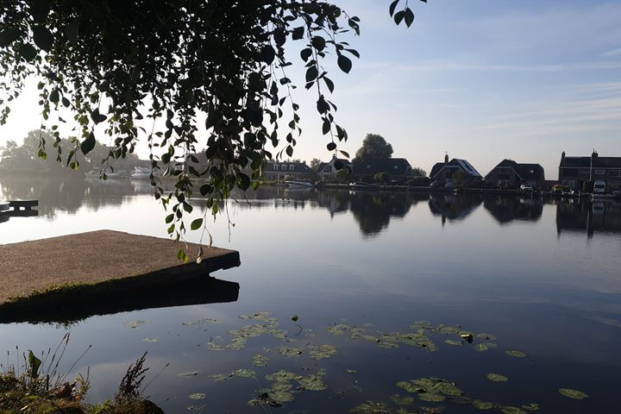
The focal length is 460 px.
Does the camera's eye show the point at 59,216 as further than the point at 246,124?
Yes

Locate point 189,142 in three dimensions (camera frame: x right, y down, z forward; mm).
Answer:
(-1079, -572, 4137)

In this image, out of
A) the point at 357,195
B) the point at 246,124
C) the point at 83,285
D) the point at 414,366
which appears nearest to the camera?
the point at 246,124

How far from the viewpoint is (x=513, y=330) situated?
9.69 meters

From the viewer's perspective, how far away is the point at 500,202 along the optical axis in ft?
192

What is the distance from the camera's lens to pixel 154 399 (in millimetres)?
6172

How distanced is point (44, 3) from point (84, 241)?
14.1 m

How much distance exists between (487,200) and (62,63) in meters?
62.6

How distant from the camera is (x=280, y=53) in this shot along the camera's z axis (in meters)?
3.19

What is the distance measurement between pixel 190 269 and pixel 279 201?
38.6 metres

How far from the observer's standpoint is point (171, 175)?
137 inches

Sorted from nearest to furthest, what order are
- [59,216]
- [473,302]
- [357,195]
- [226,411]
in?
[226,411]
[473,302]
[59,216]
[357,195]

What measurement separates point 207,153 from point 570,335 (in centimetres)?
948

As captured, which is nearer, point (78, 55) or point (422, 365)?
point (78, 55)

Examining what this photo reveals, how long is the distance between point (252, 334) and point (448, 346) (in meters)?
3.64

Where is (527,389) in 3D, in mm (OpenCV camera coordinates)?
(3215, 2703, 6887)

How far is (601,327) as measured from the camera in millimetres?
10141

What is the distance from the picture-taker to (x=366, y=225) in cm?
2869

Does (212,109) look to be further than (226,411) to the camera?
No

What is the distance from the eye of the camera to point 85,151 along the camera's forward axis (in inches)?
101

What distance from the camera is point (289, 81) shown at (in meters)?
3.21

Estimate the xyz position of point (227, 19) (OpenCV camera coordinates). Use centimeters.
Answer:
(-57, -129, 321)

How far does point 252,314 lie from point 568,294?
903 centimetres
